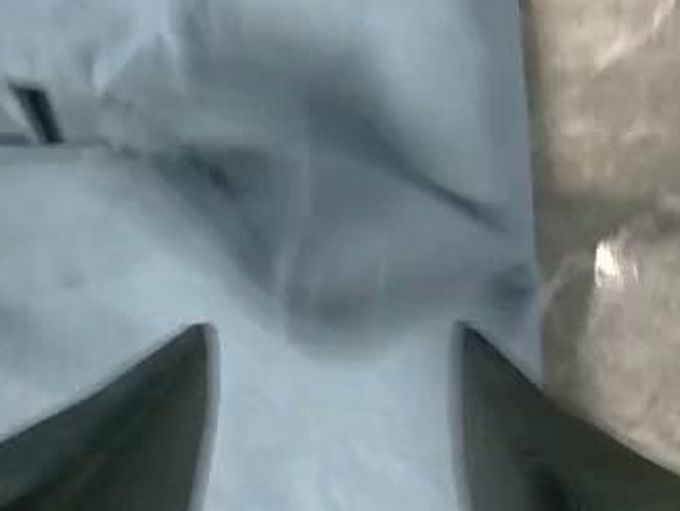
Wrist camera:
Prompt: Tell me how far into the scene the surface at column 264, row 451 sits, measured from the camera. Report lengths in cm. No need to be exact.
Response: 24

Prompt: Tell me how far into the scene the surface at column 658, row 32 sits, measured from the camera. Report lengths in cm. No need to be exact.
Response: 16

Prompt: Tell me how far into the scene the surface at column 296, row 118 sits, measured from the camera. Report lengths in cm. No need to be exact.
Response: 19

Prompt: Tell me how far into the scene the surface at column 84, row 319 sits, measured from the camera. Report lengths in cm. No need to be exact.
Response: 25

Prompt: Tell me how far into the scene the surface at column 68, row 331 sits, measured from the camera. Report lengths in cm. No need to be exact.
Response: 26

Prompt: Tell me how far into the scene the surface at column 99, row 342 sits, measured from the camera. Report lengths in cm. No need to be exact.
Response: 25

